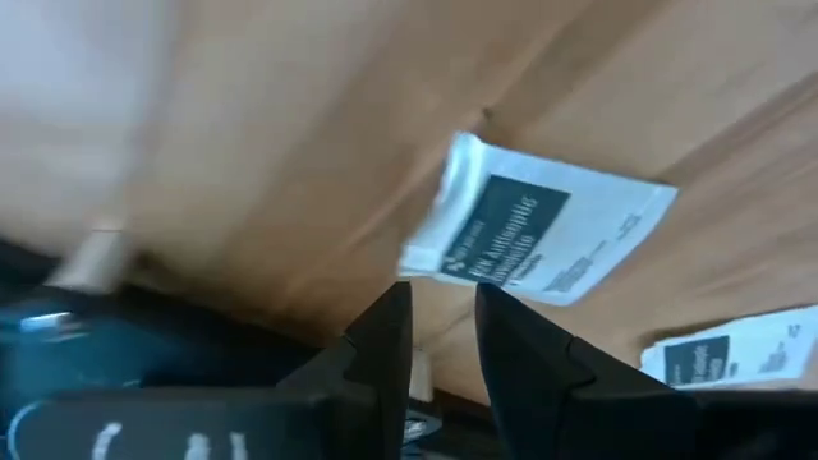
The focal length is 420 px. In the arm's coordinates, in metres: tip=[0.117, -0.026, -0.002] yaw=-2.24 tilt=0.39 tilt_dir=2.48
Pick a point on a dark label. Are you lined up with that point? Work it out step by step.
Dark label: pixel (537, 237)
Spot straight below the gripper: (449, 293)
Gap right in the picture ~ 0.018 m
Gap up in the picture ~ 0.023 m
Picture right, in the arm's axes = (cos(yaw), sin(yaw)) = (cos(-2.24), sin(-2.24)) = (-0.620, -0.784)
Picture up, in the arm's axes = (-sin(yaw), cos(yaw)) = (0.784, -0.620)
Move = gap right * picture right + gap up * picture up = 0.018 * (-0.620, -0.784) + 0.023 * (0.784, -0.620) = (0.007, -0.028) m
Target = tip + move = (0.117, -0.026) + (0.007, -0.028) = (0.124, -0.054) m
Length of the move = sqrt(0.007**2 + (-0.028)**2) = 0.029 m
Lined up (within 0.02 m)? 0.029 >= 0.02, so no
